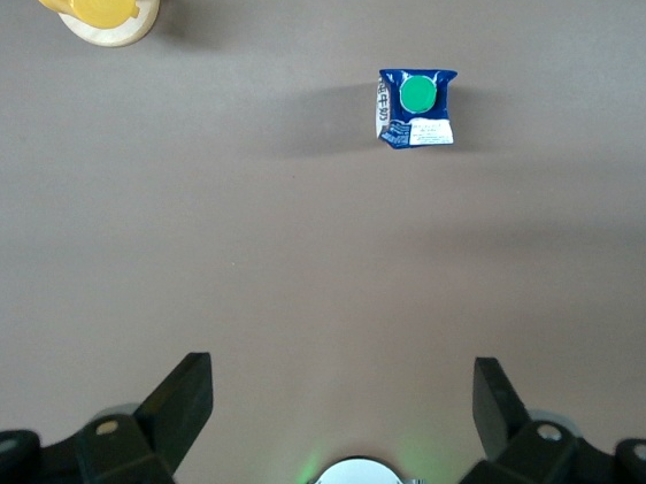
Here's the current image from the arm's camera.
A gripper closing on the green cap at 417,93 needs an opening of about 3.1 cm.
